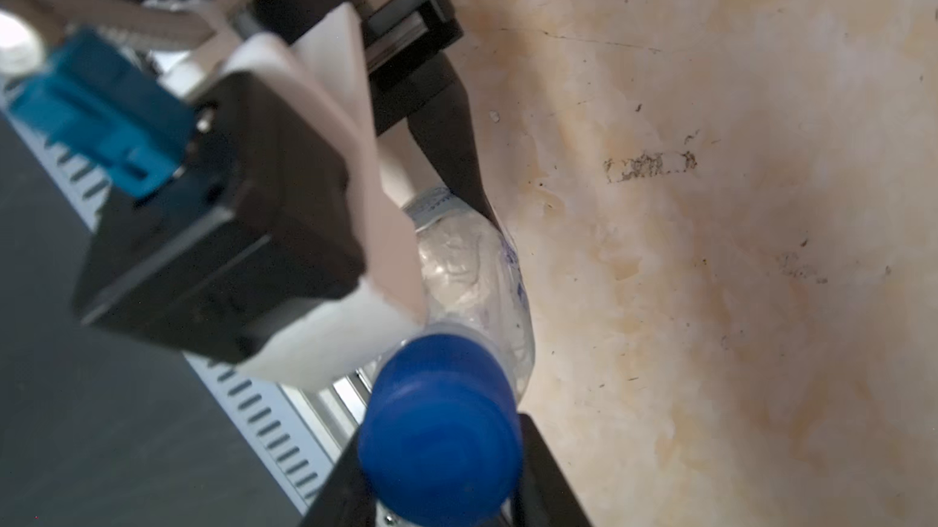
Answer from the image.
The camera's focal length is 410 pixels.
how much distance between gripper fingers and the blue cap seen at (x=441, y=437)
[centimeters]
Approximately 2.7 centimeters.
